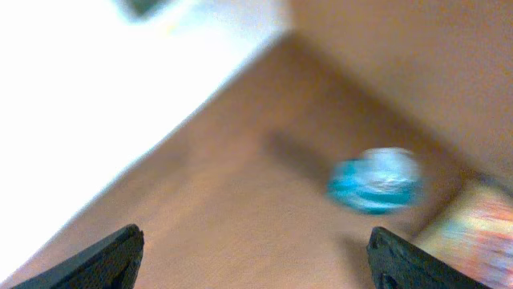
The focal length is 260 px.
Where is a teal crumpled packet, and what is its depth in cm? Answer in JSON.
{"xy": [375, 181], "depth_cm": 32.5}
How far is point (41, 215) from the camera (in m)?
0.447
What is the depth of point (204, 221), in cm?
41.5
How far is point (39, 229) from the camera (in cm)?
46.7
